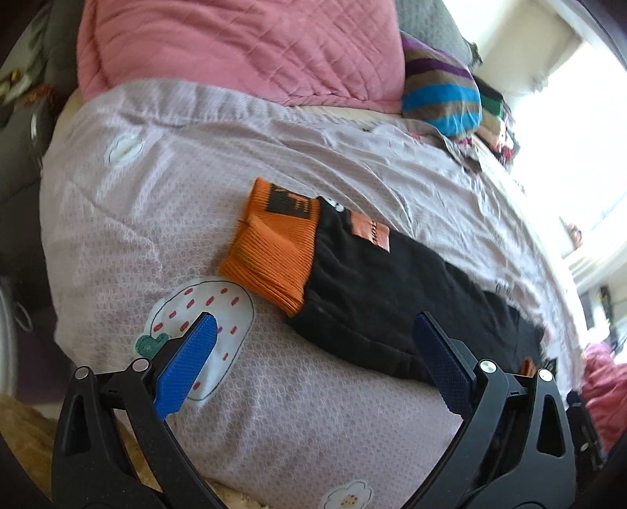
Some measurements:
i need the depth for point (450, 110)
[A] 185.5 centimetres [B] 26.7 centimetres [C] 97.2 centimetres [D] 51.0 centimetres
D
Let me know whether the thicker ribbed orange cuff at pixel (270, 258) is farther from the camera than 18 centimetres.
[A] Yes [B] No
B
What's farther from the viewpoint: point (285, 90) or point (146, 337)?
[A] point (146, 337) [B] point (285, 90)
B
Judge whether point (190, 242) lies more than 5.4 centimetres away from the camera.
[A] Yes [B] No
A
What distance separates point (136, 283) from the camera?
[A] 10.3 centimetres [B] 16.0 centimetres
A
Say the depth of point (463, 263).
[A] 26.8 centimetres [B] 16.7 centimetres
A
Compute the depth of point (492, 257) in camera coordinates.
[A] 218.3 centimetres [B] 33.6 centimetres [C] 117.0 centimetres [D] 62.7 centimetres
B
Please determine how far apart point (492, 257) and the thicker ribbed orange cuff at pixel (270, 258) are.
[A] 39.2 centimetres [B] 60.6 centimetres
A
